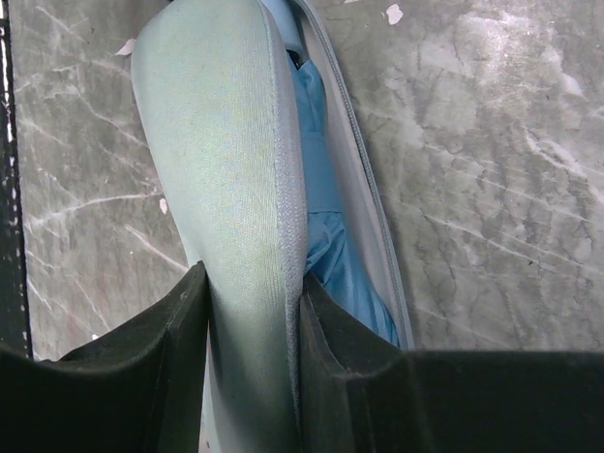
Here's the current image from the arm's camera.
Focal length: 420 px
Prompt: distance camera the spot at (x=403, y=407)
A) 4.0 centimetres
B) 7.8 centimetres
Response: A

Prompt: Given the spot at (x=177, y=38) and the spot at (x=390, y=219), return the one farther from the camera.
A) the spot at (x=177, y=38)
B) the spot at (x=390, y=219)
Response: B

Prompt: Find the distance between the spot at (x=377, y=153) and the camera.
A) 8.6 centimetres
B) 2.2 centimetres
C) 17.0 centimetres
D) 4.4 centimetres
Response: C

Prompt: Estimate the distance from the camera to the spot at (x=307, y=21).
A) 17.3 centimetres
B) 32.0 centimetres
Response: A

